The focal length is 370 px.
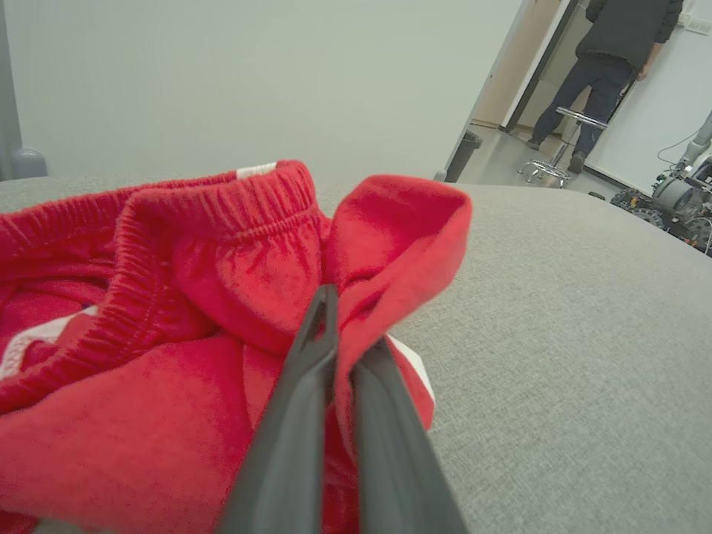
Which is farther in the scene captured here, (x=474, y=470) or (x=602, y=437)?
(x=602, y=437)

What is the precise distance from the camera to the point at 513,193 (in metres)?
0.53

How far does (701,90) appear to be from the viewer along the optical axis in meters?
2.60

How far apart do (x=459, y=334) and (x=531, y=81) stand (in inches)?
153.64

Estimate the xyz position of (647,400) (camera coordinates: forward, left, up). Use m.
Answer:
(0.239, -0.184, -0.084)

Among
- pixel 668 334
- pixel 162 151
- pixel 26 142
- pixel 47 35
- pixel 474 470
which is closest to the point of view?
pixel 474 470

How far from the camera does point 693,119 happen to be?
2.60 m

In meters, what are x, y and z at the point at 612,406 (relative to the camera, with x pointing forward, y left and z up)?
(0.223, -0.151, -0.082)

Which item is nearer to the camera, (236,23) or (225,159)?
(236,23)

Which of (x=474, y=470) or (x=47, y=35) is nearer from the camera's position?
(x=474, y=470)

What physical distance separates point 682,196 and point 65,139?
238.9 centimetres

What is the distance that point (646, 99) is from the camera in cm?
281.3

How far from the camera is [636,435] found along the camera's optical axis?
210 mm

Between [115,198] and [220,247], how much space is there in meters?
0.06

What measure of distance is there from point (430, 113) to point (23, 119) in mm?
786

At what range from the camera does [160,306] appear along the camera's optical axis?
0.12 metres

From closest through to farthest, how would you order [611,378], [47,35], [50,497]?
[50,497] < [611,378] < [47,35]

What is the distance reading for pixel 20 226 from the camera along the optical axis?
123 millimetres

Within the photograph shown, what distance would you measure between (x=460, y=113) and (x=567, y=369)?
0.85m

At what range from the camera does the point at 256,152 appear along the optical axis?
682mm

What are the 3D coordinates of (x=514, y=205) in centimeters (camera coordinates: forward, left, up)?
(47.2, -19.8, 7.7)

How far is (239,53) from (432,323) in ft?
1.81

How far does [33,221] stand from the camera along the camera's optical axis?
12.4 centimetres
